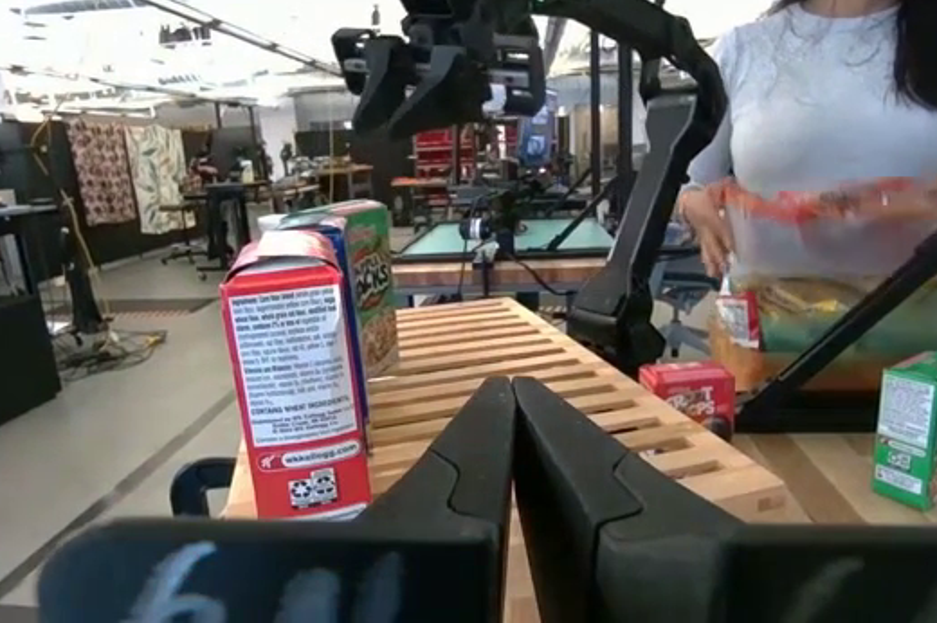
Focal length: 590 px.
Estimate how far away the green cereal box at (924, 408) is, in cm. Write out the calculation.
Real size ≈ 13.3 cm
Opposite edges: (909, 505), (934, 354)
Size in the image = sqrt((934 - 909)^2 + (505 - 354)^2) = 153 px
Depth = focal length * real size / size in the image = 590 * 13.3 / 153 = 51.3 cm
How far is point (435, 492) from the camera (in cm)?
6.3
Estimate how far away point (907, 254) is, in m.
0.655
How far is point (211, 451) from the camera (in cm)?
251.3
